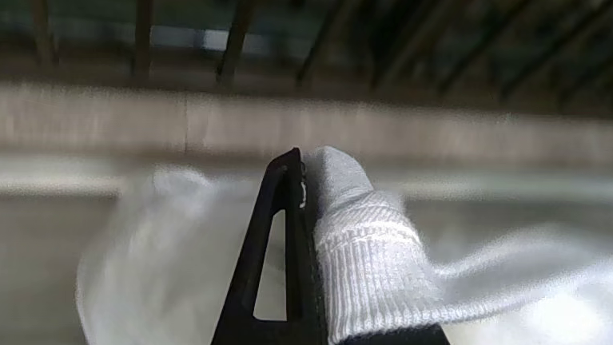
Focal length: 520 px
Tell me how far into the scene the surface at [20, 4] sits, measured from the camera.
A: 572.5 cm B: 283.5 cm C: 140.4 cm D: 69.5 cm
D: 69.5 cm

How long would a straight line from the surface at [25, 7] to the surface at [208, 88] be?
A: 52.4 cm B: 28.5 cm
B: 28.5 cm

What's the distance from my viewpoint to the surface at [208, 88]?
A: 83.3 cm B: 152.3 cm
A: 83.3 cm

